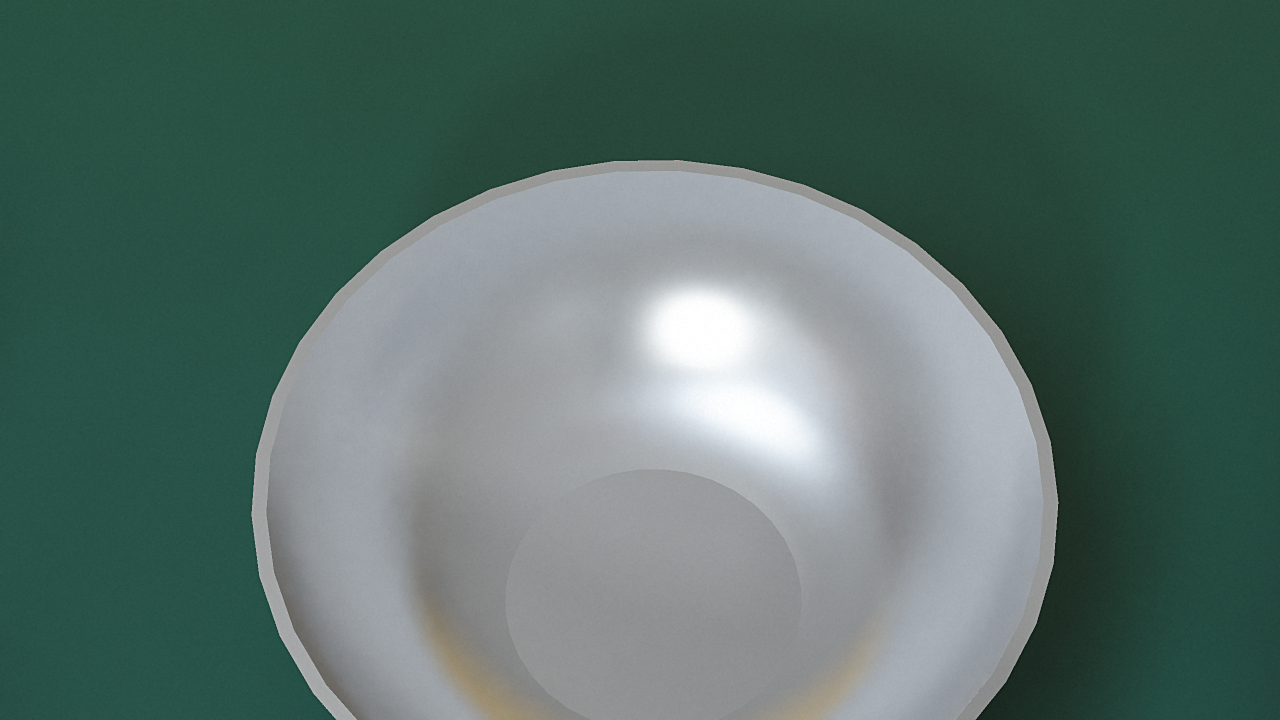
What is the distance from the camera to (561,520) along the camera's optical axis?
0.572 m

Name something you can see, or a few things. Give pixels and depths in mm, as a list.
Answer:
- bowl (654, 465): 579 mm

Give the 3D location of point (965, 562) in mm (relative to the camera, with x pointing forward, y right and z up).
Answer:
(542, 70, -43)

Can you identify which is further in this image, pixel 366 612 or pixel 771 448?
pixel 771 448

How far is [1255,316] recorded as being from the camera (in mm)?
607

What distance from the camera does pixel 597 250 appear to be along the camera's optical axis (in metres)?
0.574

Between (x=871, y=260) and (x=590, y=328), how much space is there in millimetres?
68

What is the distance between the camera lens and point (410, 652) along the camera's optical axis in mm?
543

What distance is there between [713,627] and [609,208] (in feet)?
0.317

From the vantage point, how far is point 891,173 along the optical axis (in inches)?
24.84

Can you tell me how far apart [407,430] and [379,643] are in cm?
5.2

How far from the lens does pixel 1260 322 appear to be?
606 millimetres

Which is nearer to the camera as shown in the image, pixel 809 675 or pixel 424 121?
pixel 809 675

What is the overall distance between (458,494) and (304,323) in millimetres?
67

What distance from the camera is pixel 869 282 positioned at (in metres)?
0.562

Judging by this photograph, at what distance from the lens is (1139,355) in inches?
23.67

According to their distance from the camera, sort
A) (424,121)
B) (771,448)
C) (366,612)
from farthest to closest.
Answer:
(424,121) > (771,448) > (366,612)

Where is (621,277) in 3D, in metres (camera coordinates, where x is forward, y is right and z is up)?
(0.578, -0.004, 0.019)
